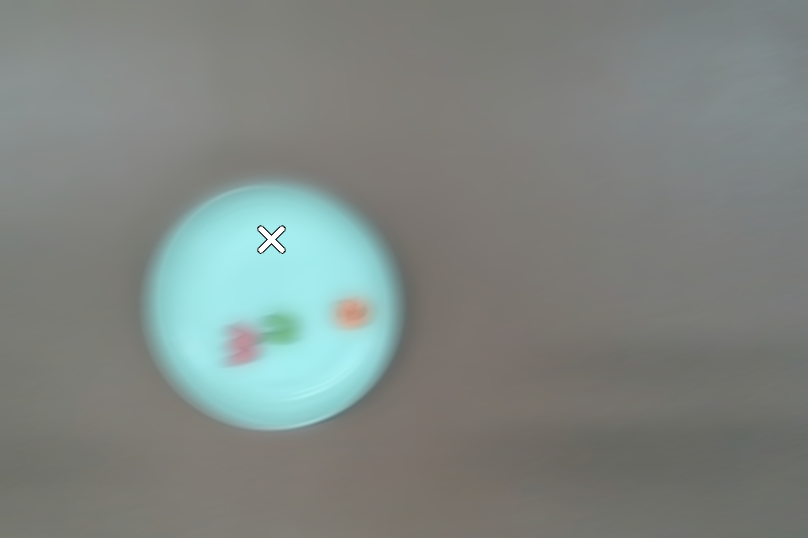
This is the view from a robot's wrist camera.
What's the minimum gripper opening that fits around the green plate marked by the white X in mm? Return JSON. {"value_mm": 199}
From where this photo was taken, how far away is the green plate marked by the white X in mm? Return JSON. {"value_mm": 554}
